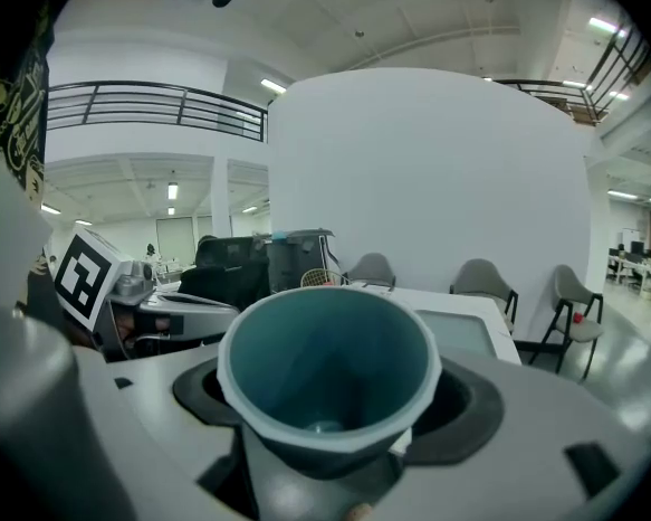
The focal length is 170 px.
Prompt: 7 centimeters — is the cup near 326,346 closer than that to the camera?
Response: no

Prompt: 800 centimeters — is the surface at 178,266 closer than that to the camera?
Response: yes

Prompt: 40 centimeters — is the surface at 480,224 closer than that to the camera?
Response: no

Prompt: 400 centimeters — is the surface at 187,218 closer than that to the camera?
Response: no

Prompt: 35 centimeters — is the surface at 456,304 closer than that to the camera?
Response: no

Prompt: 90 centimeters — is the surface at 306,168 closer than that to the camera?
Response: no

